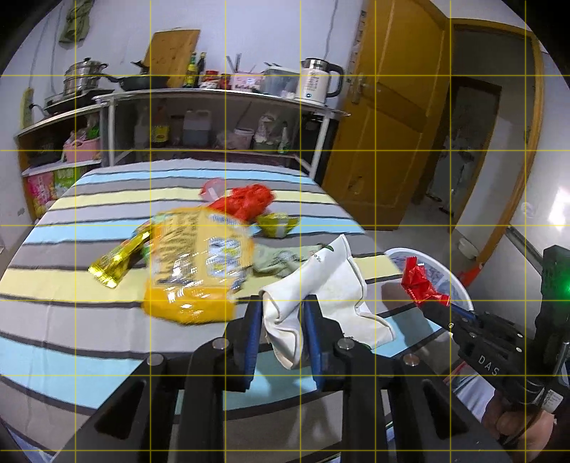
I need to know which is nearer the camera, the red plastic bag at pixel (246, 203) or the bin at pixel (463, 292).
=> the red plastic bag
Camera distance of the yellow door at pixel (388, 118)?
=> about 101.4 centimeters
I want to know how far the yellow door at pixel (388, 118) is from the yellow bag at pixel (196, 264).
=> about 132.5 centimeters
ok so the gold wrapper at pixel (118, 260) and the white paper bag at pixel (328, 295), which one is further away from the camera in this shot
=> the gold wrapper
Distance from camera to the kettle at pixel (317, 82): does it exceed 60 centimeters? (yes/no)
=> yes
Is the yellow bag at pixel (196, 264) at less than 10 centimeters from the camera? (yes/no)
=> no
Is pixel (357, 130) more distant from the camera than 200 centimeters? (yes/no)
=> no
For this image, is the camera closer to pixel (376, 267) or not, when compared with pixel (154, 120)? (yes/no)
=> yes
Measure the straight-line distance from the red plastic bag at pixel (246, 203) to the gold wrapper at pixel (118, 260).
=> about 17.2 centimeters
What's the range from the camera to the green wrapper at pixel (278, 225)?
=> about 27.8 centimeters
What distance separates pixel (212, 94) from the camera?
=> about 76.5 centimeters
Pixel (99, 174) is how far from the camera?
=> about 35.3 centimeters
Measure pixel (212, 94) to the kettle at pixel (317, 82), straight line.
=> about 46.6 centimeters
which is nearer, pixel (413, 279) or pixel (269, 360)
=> pixel (269, 360)
